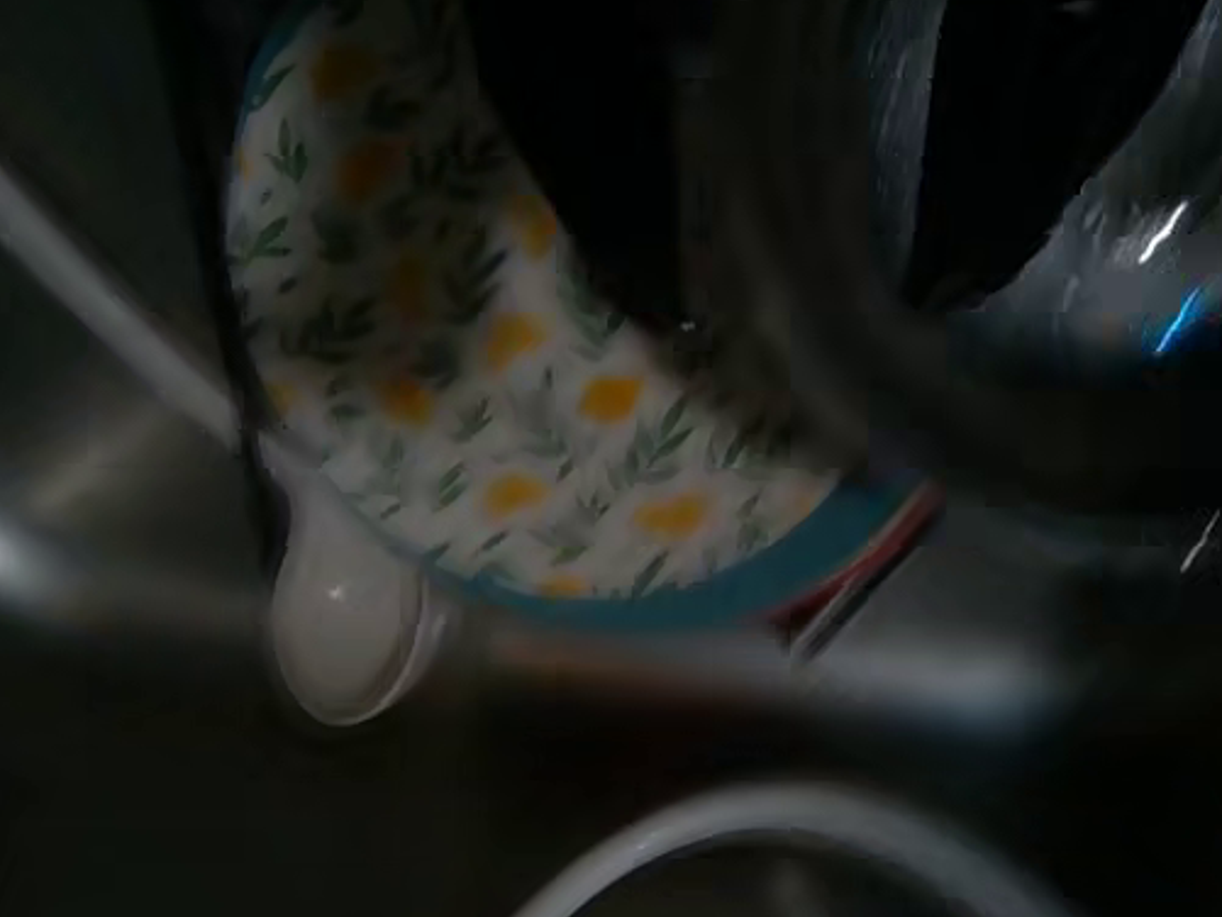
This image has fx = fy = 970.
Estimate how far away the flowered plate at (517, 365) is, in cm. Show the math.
Actual size ≈ 19.8 cm
Opposite edges: (257, 60), (734, 618)
Apparent size = √((734 − 257)² + (618 − 60)²) = 734 px
Distance from the camera = focal length × actual size ÷ apparent size = 970 × 19.8 ÷ 734 = 26.2 cm
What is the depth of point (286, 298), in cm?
26.7
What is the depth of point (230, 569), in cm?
34.3
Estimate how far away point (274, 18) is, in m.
0.247
